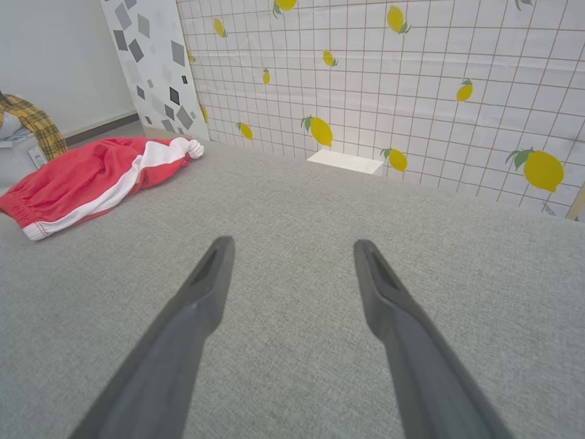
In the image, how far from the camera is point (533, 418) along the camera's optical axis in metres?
0.15

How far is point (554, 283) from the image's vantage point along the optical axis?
0.22 m

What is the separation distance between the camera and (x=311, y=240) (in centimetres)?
27.6

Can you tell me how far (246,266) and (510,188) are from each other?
2.468 feet

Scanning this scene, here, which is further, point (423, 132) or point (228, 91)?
point (228, 91)

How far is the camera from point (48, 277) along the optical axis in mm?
270

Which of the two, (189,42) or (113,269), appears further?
(189,42)

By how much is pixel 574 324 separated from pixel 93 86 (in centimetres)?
220.0

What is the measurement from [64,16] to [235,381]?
210.3cm

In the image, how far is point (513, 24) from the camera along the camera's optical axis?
0.58m

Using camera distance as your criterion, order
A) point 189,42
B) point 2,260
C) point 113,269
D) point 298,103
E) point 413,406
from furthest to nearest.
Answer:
point 189,42
point 298,103
point 2,260
point 113,269
point 413,406

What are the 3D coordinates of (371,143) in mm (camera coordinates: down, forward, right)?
(-222, 885, 231)

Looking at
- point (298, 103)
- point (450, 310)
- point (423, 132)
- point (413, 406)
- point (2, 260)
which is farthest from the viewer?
point (298, 103)

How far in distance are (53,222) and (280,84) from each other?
809 millimetres

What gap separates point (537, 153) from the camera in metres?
0.67

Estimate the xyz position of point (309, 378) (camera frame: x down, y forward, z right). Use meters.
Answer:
(0.093, 0.176, 0.010)

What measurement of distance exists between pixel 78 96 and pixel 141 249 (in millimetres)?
1901

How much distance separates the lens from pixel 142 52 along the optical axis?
1.26 meters

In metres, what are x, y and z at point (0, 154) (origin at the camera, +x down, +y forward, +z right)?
(-0.253, 1.097, -1.135)

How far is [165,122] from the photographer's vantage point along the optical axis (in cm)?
144.5

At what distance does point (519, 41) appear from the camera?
1.933 ft

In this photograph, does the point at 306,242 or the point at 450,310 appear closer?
the point at 450,310

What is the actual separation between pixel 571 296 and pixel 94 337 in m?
0.34
